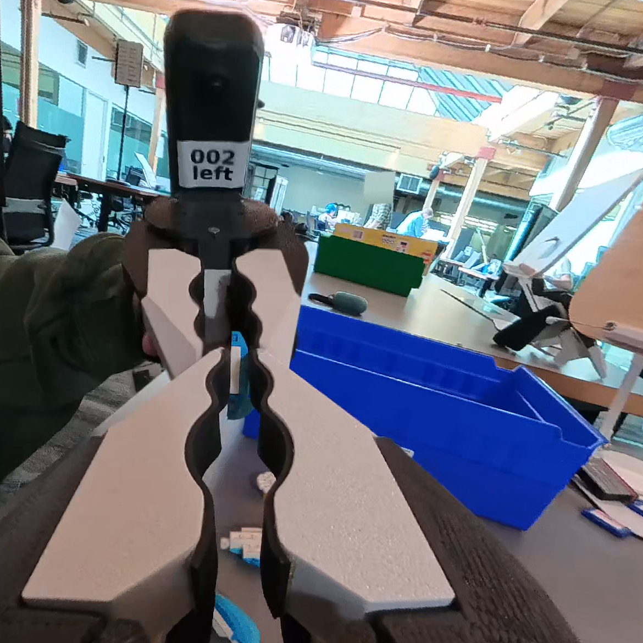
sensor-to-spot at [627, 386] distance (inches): 24
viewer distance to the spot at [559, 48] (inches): 241
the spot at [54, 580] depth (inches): 2
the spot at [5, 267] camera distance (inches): 11
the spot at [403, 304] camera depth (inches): 42
